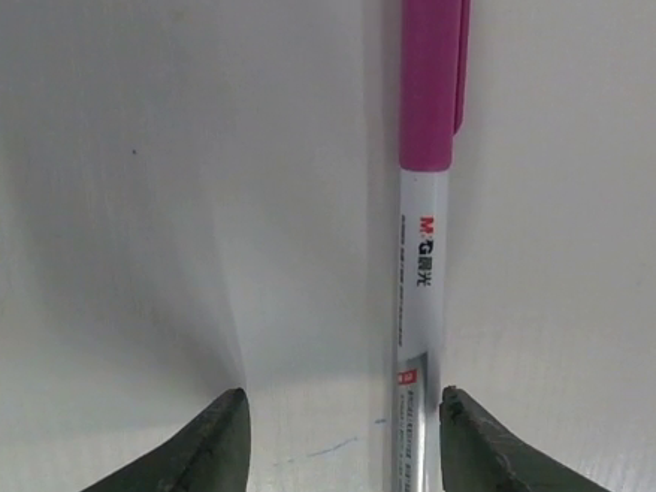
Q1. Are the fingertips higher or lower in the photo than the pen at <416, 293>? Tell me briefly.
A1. In the photo, the fingertips appear lower than the pen at <416, 293>.

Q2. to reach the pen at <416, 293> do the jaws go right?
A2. Yep.

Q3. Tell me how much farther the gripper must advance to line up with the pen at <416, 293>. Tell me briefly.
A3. Still 14 mm.

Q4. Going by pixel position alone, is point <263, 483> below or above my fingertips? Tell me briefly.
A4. In the camera image, point <263, 483> is below the fingertips.

